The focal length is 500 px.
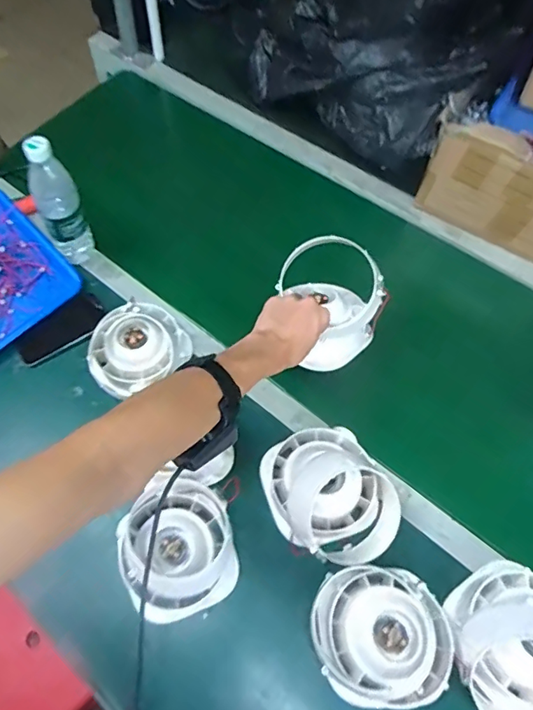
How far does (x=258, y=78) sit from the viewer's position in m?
0.963

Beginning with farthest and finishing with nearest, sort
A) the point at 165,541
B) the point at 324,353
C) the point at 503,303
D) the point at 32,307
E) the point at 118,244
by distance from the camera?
1. the point at 503,303
2. the point at 118,244
3. the point at 32,307
4. the point at 324,353
5. the point at 165,541

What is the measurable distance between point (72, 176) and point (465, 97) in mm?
598

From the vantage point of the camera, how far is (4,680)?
32.56 inches

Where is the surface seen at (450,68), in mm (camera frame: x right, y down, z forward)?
(273, -433, 785)

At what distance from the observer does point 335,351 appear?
26.81 inches

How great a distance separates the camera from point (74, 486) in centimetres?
31.1

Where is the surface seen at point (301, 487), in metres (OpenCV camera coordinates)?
(0.039, 0.157, 0.605)

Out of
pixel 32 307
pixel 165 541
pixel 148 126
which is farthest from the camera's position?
pixel 148 126

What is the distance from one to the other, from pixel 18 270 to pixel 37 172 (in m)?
0.181

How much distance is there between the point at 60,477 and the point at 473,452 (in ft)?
2.191

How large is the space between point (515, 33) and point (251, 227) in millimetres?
507

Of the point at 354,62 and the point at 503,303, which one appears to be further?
the point at 503,303

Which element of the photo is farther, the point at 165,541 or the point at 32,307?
the point at 32,307

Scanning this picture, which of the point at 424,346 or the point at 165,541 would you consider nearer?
the point at 165,541

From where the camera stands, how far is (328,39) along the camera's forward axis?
32.66 inches

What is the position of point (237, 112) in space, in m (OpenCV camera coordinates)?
(-0.063, -0.497, 1.014)

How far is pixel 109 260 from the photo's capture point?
83.1 cm

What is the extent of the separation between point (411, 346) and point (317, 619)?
416mm

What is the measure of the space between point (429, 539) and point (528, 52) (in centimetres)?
75.7

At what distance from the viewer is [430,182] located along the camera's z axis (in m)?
0.849

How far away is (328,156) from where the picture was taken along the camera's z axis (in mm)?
962

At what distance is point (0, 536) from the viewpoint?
0.267 meters
